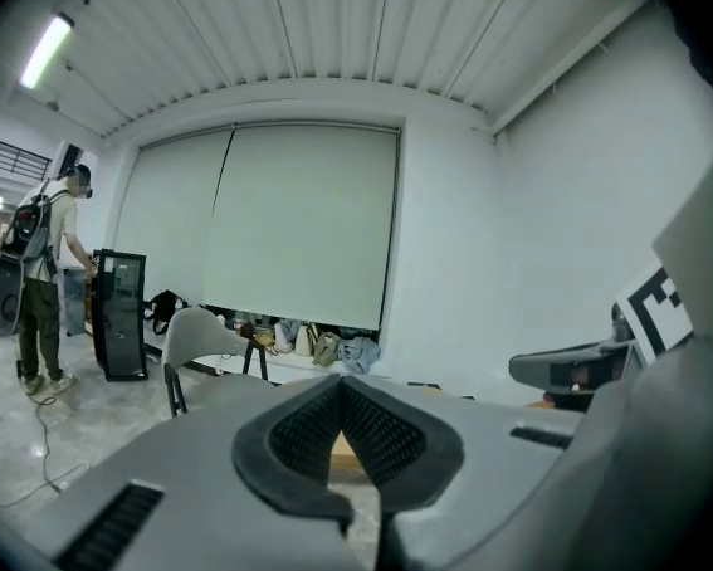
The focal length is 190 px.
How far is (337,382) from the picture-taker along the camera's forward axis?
9.7 cm

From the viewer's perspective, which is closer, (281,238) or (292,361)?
(292,361)

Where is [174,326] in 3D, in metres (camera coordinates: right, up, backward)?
(-0.880, -0.204, -0.683)

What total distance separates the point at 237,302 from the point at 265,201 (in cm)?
99.2

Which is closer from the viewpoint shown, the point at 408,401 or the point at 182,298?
the point at 408,401

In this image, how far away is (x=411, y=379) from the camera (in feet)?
4.96

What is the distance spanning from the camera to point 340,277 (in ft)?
5.41

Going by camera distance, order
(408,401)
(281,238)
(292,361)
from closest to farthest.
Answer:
1. (408,401)
2. (292,361)
3. (281,238)

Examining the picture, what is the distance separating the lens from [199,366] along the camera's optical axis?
1.38 metres

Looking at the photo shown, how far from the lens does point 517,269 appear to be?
1576 millimetres

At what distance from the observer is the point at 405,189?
1.48m

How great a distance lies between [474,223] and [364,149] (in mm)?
1257

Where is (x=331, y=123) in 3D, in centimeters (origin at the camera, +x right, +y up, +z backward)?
(-22.6, 166.1, -159.3)

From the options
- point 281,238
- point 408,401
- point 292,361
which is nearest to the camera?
point 408,401

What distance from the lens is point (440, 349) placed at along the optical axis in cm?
152.4

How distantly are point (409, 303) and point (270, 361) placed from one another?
1.22 m

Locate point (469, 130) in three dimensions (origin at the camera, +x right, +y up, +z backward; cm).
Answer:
(123.2, 162.8, -154.3)

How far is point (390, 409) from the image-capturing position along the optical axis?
0.07 m

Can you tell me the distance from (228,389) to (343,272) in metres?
1.21

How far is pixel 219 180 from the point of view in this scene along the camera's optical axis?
60.37 inches

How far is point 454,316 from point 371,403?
1.68 m

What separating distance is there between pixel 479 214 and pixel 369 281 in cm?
119.8

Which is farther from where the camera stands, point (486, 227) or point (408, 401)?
point (486, 227)
